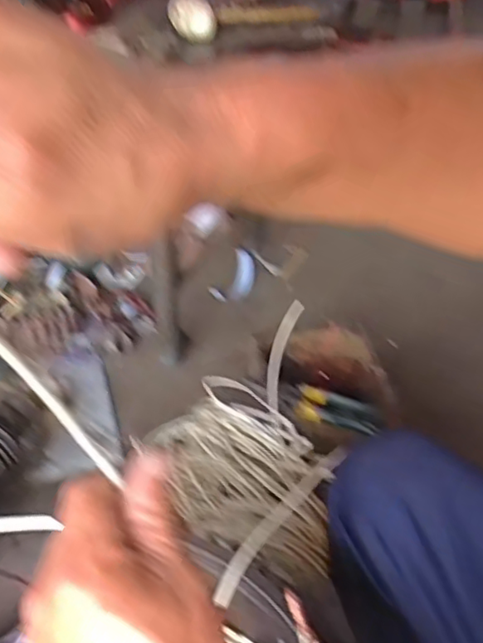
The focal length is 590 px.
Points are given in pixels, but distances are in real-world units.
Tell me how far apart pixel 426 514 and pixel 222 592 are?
170 millimetres

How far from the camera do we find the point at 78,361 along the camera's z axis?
122.2 centimetres

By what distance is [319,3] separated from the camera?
1.155m

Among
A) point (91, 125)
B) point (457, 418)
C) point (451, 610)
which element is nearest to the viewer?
point (91, 125)

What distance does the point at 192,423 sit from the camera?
90.8cm

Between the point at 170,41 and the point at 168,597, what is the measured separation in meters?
0.802

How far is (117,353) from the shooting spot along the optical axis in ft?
4.212

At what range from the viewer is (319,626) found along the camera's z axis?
456 millimetres

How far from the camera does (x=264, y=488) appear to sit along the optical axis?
82.8 cm

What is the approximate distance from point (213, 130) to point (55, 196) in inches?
2.06

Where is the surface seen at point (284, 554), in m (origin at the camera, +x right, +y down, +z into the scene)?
(0.053, 0.298, 0.781)

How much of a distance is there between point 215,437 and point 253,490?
0.312 ft

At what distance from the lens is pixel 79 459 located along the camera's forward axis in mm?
1075

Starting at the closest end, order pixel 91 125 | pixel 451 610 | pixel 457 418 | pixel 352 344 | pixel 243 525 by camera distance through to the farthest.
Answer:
1. pixel 91 125
2. pixel 451 610
3. pixel 243 525
4. pixel 352 344
5. pixel 457 418

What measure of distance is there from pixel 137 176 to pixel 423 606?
0.446 metres

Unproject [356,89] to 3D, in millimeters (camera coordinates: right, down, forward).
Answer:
(37, -75, 188)

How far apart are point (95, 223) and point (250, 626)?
45.5 centimetres

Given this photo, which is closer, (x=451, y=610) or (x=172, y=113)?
(x=172, y=113)

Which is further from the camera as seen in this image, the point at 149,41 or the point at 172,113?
the point at 149,41

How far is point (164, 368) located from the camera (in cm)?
124.9

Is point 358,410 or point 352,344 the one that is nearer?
point 358,410

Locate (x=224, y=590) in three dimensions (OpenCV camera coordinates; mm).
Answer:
(-14, 210, 476)

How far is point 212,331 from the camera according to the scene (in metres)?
1.348
